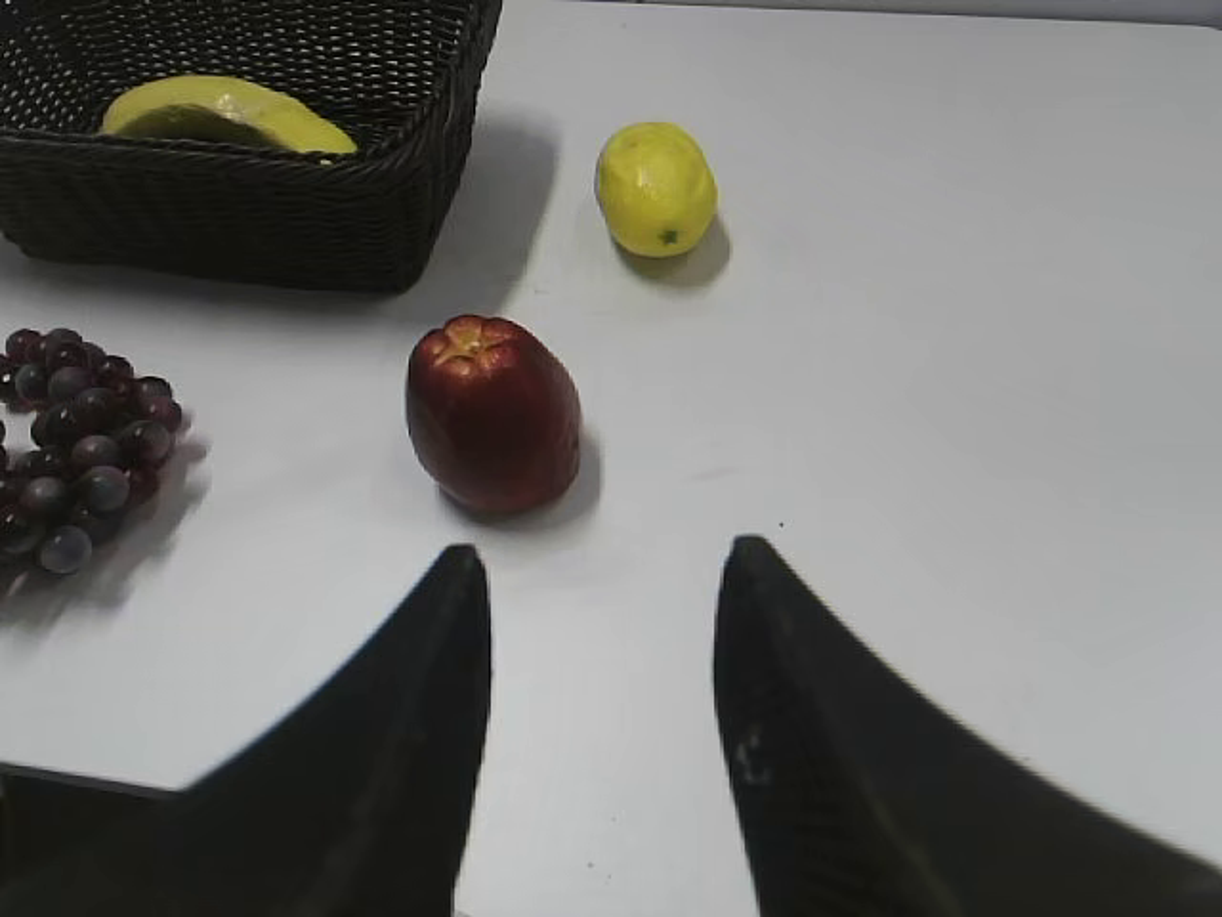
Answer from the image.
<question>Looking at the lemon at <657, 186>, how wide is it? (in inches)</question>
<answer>2.4 inches</answer>
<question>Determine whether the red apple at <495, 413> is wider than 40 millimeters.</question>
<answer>yes</answer>
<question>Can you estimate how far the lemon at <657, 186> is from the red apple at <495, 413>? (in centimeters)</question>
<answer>17.6 centimeters</answer>
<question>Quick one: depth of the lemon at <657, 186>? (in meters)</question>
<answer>0.481 meters</answer>
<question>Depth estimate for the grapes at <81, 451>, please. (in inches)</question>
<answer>16.2 inches</answer>
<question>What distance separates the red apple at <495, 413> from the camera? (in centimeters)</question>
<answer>37.0 centimeters</answer>
